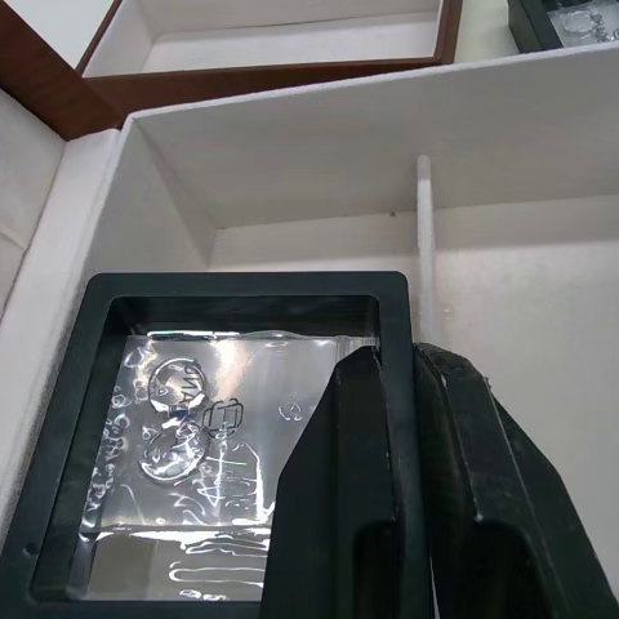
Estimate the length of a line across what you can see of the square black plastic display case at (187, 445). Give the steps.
Real size ≈ 6.5 cm
Opposite edges: (36, 445), (417, 445)
Size in pixels = 417 - 36 = 381 px
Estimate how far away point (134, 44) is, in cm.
22.2
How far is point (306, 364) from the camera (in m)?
0.104
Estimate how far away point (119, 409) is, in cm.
9.9
